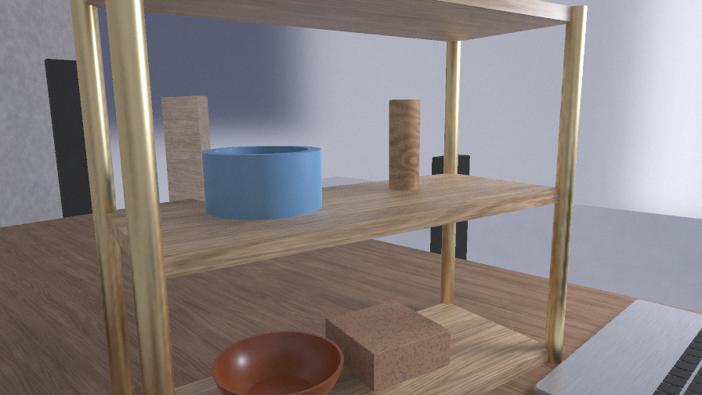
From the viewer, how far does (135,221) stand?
10.02 inches

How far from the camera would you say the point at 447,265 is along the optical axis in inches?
24.62

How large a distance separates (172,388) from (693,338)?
1.802ft

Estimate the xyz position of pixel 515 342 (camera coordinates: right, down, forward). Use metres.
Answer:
(0.180, 0.158, 0.528)

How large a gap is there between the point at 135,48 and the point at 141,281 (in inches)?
4.75

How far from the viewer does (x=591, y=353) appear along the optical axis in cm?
50.7

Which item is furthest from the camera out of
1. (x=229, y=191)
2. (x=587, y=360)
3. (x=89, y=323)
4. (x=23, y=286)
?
(x=23, y=286)

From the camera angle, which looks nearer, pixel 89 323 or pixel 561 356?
pixel 561 356

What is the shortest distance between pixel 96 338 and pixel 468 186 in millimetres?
467

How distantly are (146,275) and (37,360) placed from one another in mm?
379

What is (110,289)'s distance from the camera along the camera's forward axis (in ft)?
1.304

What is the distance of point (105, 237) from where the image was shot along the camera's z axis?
0.390 metres

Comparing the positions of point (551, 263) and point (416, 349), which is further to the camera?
point (551, 263)

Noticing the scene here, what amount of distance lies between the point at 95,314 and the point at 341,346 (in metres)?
0.368

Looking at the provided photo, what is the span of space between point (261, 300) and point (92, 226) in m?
0.675

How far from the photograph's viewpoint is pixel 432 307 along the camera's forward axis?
624mm

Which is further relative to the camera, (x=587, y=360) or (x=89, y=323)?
(x=89, y=323)

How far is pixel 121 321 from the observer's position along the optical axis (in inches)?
15.97

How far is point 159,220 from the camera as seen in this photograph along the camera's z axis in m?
0.263

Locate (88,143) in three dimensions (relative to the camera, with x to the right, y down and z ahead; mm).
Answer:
(-203, -42, 376)

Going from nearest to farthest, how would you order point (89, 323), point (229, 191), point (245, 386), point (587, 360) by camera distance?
point (229, 191) → point (245, 386) → point (587, 360) → point (89, 323)

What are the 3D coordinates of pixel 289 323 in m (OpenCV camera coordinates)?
(-0.078, 0.159, 0.614)

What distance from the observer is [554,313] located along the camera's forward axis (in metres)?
0.501
